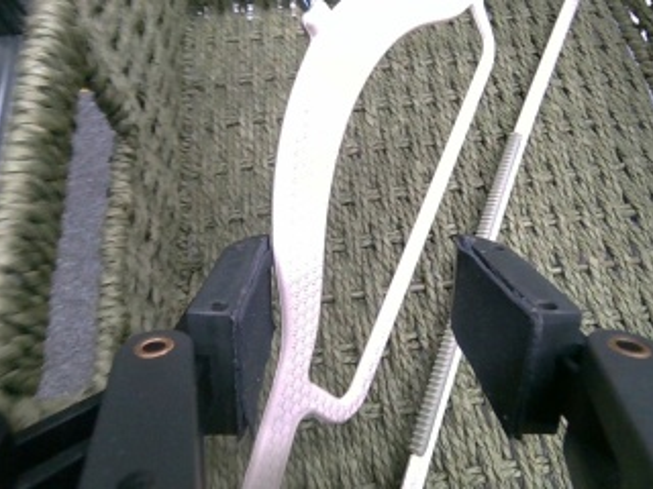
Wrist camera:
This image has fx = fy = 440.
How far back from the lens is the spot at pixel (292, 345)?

9.4 centimetres.

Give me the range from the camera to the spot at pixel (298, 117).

8.8 centimetres.

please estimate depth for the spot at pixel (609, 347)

6.7 centimetres.

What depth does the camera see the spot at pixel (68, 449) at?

6.1 centimetres.

